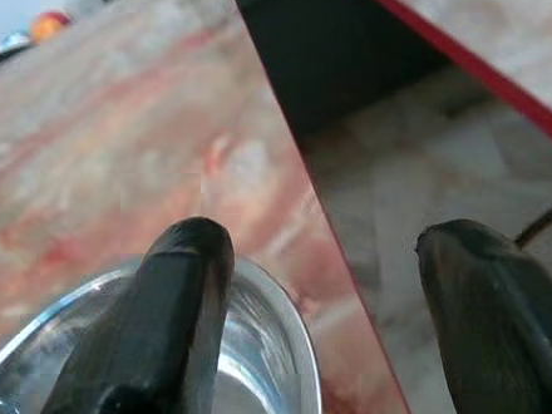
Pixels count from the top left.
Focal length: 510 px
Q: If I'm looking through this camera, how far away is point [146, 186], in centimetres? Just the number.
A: 31.4
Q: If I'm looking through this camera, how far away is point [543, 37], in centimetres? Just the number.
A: 21.8
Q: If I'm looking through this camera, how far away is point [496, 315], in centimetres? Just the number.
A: 6.6
